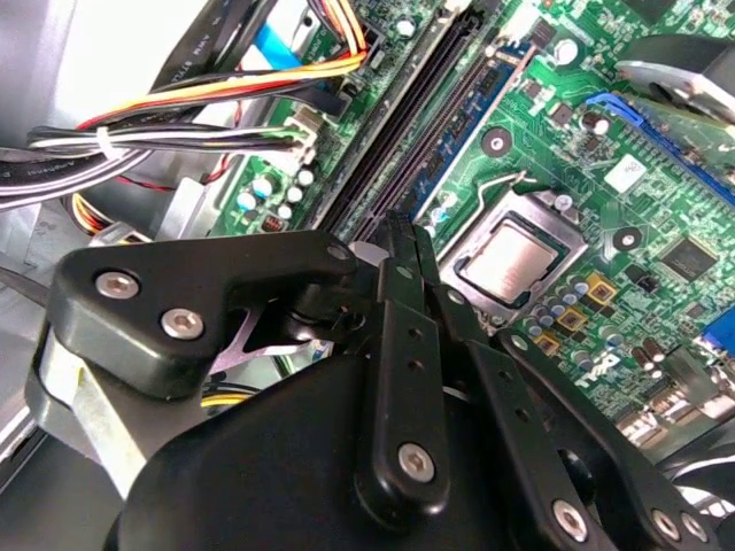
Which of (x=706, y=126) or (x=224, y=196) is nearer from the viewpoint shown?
(x=706, y=126)

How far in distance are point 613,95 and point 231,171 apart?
0.153 m

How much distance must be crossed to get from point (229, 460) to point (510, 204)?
0.159 metres

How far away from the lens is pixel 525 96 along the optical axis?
0.563ft

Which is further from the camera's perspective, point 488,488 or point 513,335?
point 513,335

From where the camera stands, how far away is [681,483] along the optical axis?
0.619 feet

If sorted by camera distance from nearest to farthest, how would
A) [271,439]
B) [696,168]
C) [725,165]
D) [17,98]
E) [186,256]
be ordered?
1. [271,439]
2. [186,256]
3. [725,165]
4. [696,168]
5. [17,98]

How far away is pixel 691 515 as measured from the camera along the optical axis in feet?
0.286

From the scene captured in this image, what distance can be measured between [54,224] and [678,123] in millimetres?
219

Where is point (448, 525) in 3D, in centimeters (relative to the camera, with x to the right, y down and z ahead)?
(1.2, 3.7, 6.6)

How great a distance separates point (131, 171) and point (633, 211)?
0.225 metres

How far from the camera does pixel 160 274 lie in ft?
0.266

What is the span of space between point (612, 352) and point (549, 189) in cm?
10.0

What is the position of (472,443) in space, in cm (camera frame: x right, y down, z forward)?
(2.0, 3.2, 8.4)

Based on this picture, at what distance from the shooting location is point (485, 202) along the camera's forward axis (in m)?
0.193

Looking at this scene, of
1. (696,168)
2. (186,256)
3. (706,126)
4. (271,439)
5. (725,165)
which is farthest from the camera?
(696,168)

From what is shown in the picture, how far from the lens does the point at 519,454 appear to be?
0.076 m

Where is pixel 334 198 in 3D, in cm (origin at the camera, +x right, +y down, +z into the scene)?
(-1.2, -2.9, 17.7)

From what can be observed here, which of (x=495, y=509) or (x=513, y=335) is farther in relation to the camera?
(x=513, y=335)

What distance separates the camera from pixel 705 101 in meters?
0.111

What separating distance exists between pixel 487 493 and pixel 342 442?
2.6 centimetres

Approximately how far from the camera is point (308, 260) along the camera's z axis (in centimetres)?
11.0

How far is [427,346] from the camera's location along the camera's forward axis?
0.307 feet
